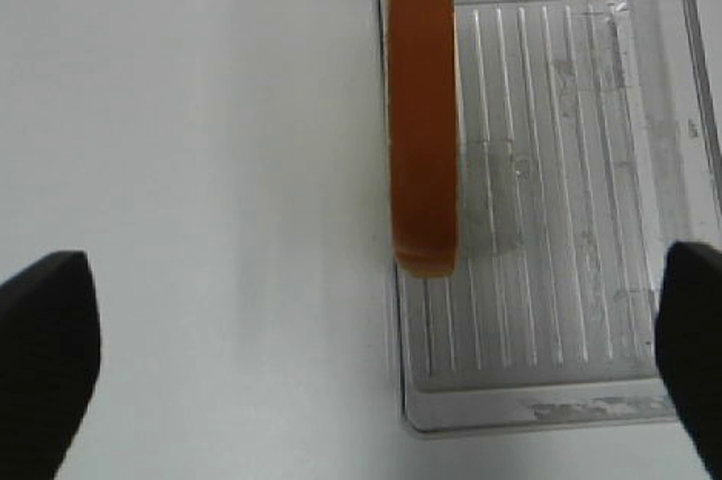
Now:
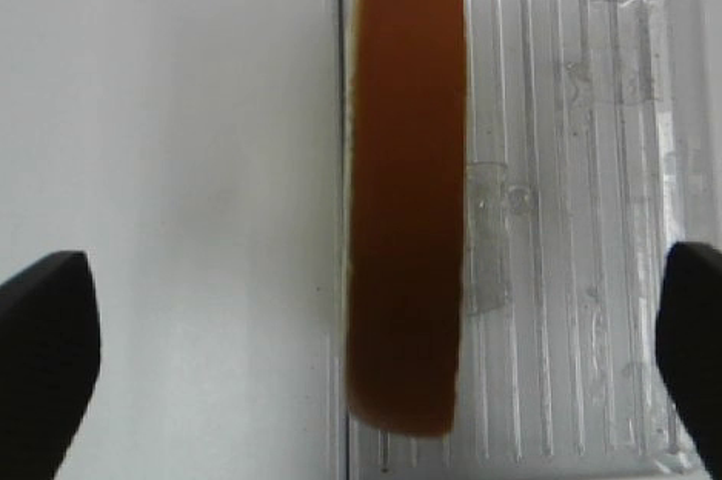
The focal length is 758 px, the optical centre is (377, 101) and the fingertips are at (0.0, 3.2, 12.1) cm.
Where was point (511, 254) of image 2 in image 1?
[520, 208]
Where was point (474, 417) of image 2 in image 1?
[499, 333]
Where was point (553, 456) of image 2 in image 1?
[562, 363]
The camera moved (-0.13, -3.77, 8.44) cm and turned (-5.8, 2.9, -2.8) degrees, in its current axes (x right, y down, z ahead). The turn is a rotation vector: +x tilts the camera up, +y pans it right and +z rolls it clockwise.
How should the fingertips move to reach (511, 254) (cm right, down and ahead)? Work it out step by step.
Match in image 1: (520, 208)
Lens distortion: small
Without the rotation = (520, 208) rotated by (5.8, -2.9, 2.8) degrees = (476, 136)
Disparity in y = 136 − 254 = -118 px
Pixels from centre = 136 − 101 = 35 px
Depth = (focal length × move down − pixels from centre × move ahead) ÷ disparity = (758 × (-3.77) − 35 × 8.44) ÷ (-118) = (-2857.66 − 295.4) ÷ (-118) = -3153.06 ÷ (-118) = 26.7 cm
Right of the camera = (x − centre x) × depth ÷ focal length = (511 − 377) × 26.7 ÷ 758 = 4.7 cm
Down from the camera = (y − centre y) × depth ÷ focal length = (254 − 101) × 26.7 ÷ 758 = 5.4 cm
From the fingertips = (right, down, depth) − fingertips = (4.7, 5.4, 26.7) − (0.0, 3.2, 12.1) = (4.7, 2.2, 14.6) cm
Between the fingers? no
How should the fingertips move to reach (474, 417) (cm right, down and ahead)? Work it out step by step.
Match in image 1: (499, 333)
Lens distortion: small
Without the rotation = (499, 333) rotated by (5.8, -2.9, 2.8) degrees = (448, 255)
Disparity in y = 255 − 417 = -162 px
Pixels from centre = 255 − 101 = 154 px
Depth = (focal length × move down − pixels from centre × move ahead) ÷ disparity = (758 × (-3.77) − 154 × 8.44) ÷ (-162) = (-2857.66 − 1299.76) ÷ (-162) = -4157.42 ÷ (-162) = 25.7 cm
Right of the camera = (x − centre x) × depth ÷ focal length = (474 − 377) × 25.7 ÷ 758 = 3.3 cm
Down from the camera = (y − centre y) × depth ÷ focal length = (417 − 101) × 25.7 ÷ 758 = 10.7 cm
From the fingertips = (right, down, depth) − fingertips = (3.3, 10.7, 25.7) − (0.0, 3.2, 12.1) = (3.3, 7.5, 13.6) cm
Between the fingers? no
